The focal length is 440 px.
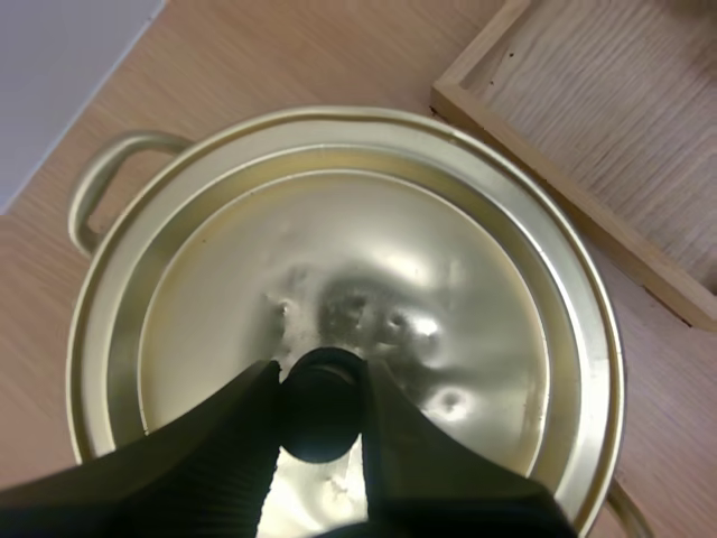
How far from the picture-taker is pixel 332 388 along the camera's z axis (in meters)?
0.112

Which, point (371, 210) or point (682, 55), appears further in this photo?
point (682, 55)

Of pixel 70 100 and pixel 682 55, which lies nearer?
pixel 682 55

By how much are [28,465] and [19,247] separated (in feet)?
0.404

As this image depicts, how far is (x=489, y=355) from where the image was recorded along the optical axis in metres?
0.140

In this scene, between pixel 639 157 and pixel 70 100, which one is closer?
pixel 639 157

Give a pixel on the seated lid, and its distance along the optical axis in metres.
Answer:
(370, 270), 0.144 metres

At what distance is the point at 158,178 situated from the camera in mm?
137

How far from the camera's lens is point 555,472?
136 mm

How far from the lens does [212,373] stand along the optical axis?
14.8 centimetres

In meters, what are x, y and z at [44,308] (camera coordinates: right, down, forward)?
(-0.181, 0.023, 0.242)

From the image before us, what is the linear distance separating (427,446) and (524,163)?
15.0cm

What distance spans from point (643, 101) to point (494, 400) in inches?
6.09

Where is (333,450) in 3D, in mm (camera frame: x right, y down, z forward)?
(-9, 47, 112)

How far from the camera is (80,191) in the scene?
0.137 metres

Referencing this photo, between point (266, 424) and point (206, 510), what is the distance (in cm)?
3.2

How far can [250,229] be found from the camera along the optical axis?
0.146 meters

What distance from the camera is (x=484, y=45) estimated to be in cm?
18.9
